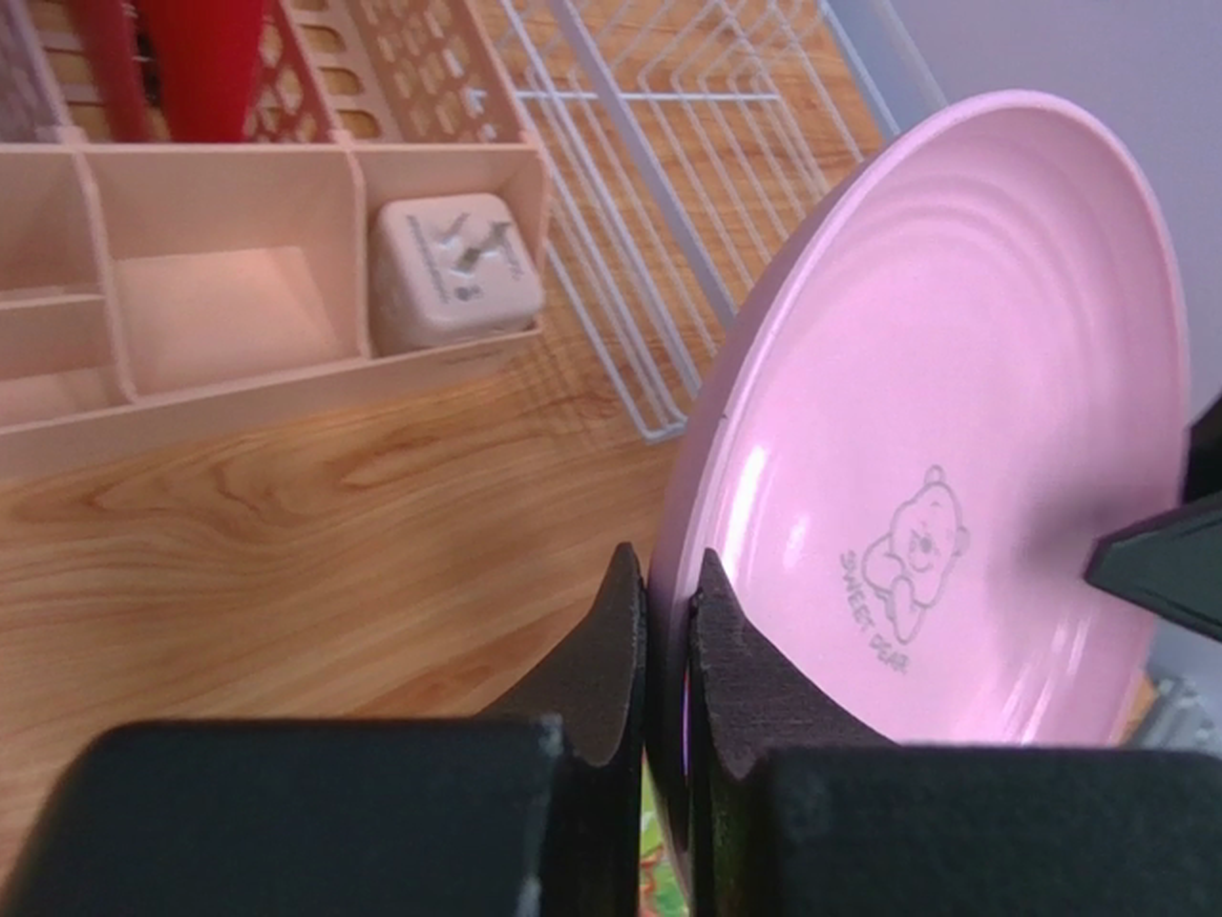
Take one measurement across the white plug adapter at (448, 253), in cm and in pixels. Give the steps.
True size ≈ 6.1 cm
Endpoints: (440, 196), (461, 342)
Apparent size = √((461 - 440)² + (342 - 196)²) = 148 px
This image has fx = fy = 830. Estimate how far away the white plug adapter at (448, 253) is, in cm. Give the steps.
Distance = focal length × true size / apparent size = 830 × 6.1 / 148 = 34.2 cm
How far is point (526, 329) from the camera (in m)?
0.364
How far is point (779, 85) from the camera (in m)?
0.643
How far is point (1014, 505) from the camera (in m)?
0.213
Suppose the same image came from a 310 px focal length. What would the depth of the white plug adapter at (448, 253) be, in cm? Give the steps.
Distance = focal length × true size / apparent size = 310 × 6.1 / 148 = 12.8 cm
